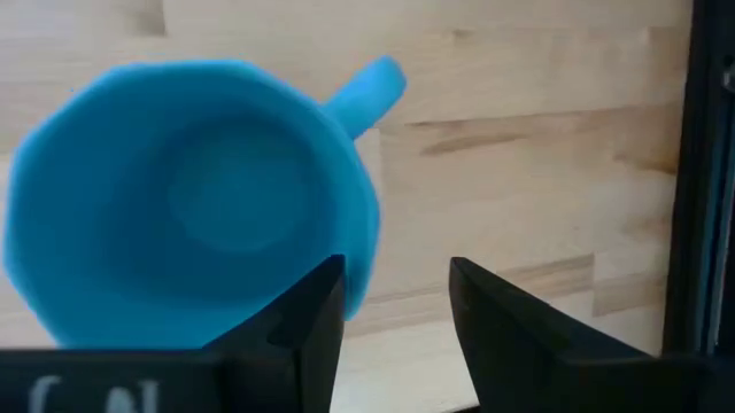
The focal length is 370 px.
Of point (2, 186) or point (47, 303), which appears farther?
point (2, 186)

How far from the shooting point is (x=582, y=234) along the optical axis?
254 mm

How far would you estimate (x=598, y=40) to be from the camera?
22.7 centimetres

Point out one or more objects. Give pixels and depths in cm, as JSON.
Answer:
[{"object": "blue mug", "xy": [188, 207], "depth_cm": 18.4}]

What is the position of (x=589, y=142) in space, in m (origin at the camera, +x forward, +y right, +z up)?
(0.241, 0.144, 0.042)

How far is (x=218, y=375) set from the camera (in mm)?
34

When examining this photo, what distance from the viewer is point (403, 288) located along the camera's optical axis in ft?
0.748

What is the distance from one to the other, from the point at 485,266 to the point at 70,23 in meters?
0.250

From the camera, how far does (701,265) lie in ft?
0.856

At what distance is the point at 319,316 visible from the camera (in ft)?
0.227

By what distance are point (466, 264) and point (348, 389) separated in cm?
17.0

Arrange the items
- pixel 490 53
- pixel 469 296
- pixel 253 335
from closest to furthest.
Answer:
pixel 253 335
pixel 469 296
pixel 490 53

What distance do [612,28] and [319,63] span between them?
0.184 m

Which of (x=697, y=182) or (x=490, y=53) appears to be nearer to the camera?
(x=490, y=53)

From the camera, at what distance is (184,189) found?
0.181 metres

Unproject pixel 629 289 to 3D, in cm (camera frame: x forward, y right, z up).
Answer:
(27.5, 19.5, -6.1)

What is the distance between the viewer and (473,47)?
209 mm
